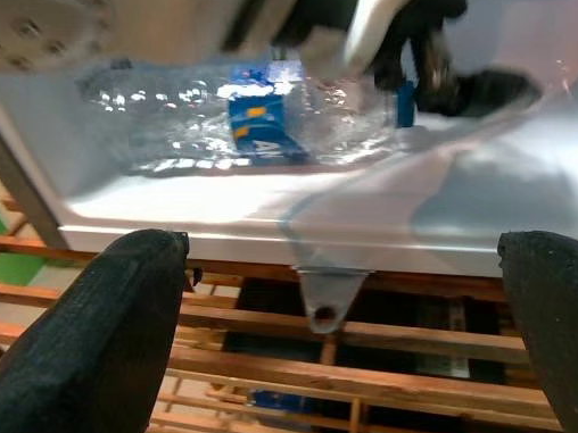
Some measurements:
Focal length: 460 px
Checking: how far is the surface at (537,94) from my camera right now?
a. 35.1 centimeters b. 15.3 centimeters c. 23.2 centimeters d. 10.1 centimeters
c
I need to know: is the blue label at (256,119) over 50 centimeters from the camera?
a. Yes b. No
b
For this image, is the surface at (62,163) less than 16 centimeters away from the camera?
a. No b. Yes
a
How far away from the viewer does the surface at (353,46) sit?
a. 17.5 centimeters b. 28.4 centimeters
a
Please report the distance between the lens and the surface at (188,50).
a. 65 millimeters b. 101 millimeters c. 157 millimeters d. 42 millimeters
c
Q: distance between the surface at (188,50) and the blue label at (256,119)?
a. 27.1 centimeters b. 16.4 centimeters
b
